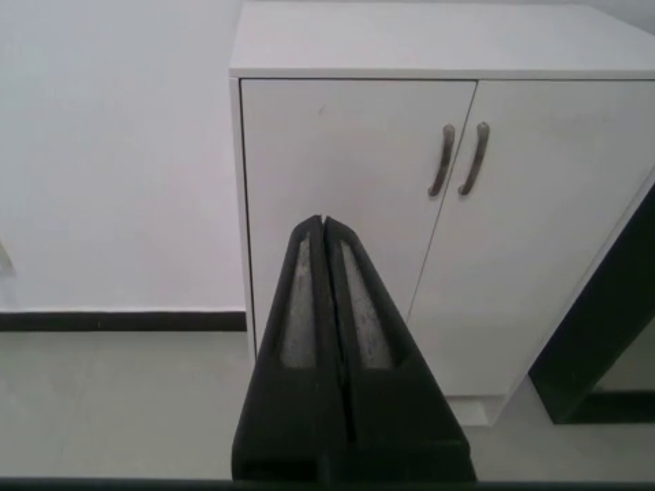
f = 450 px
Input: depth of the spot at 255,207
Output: 578 mm
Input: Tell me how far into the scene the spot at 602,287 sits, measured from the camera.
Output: 912 mm
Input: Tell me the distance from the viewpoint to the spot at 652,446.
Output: 1098 mm
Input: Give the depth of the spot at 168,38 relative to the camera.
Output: 714 mm
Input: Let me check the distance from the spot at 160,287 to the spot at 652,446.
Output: 1214 mm
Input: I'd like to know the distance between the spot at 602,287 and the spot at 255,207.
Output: 715 mm
